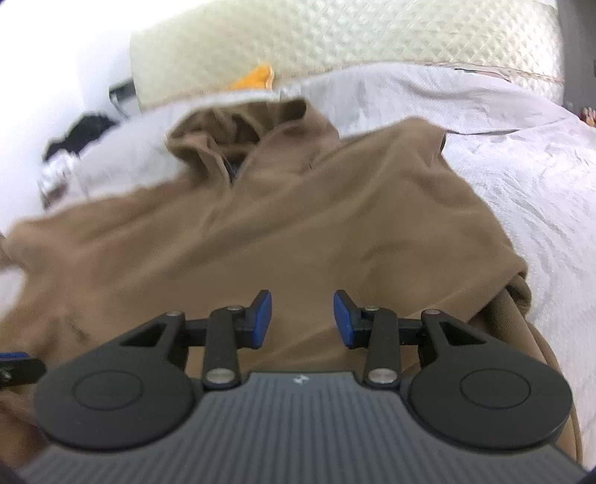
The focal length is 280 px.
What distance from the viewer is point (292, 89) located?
615 millimetres

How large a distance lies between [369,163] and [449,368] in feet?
0.707

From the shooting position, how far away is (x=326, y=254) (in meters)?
0.217

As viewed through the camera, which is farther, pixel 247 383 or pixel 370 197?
pixel 370 197

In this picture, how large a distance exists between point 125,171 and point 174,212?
478 mm

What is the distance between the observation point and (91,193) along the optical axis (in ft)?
2.145

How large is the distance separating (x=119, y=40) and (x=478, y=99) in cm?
145.4

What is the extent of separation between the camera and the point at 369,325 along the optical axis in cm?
9.3

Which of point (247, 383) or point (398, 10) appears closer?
point (247, 383)

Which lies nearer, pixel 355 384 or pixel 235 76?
pixel 355 384

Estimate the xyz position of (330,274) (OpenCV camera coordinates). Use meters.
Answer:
(0.020, 0.031, 0.208)

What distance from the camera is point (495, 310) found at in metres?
0.131

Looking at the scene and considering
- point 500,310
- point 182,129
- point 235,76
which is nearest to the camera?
point 500,310

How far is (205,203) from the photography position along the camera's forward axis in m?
0.355

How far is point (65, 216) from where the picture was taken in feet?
1.219

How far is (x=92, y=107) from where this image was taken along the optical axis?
1035mm

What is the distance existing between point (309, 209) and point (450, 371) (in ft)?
0.659

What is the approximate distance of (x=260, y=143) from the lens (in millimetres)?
402

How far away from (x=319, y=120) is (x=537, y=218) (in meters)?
0.363

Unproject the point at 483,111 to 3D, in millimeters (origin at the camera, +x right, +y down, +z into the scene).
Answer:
(455, -308, 543)

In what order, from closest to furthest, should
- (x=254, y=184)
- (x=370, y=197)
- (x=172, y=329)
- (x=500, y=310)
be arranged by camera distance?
(x=172, y=329), (x=500, y=310), (x=370, y=197), (x=254, y=184)

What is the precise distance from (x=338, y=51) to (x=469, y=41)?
19.82 inches

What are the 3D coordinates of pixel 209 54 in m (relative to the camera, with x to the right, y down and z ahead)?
(-0.349, -0.659, 0.827)
